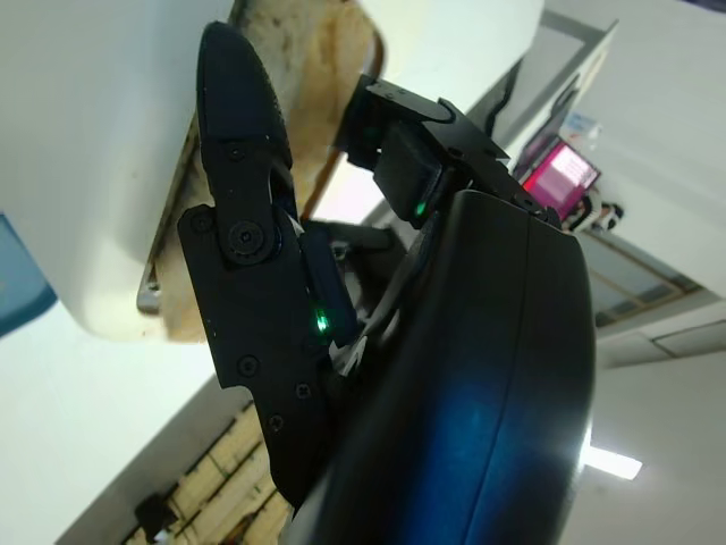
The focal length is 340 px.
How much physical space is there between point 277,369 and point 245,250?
1.04 inches

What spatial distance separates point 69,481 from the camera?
0.470 meters

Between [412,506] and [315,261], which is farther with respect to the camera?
[315,261]

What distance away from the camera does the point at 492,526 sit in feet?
0.165

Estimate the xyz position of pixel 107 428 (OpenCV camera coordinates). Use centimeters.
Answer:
(-33.7, 21.9, 46.3)

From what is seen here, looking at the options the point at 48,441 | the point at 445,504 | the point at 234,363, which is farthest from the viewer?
the point at 48,441

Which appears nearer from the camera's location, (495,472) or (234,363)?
(495,472)

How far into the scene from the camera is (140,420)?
0.517 meters

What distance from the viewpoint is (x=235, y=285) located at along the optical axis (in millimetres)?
74

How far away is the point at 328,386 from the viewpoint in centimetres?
7.4

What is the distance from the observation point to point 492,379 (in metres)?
0.055

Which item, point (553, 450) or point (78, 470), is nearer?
point (553, 450)

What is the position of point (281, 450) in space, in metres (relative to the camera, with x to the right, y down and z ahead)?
(-0.015, 0.038, 0.071)

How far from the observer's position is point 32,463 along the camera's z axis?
1.276 ft

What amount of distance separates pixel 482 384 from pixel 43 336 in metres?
0.394

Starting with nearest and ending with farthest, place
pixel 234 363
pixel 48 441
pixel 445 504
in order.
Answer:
pixel 445 504
pixel 234 363
pixel 48 441

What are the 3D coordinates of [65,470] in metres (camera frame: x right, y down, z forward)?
(-0.386, 0.270, 0.446)

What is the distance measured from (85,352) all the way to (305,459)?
0.395 m

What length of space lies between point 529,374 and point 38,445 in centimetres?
53.8

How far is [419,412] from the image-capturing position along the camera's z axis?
5.5cm

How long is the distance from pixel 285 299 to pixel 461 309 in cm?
3.6

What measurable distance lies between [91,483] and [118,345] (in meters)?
0.308

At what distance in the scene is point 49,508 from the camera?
47.1cm
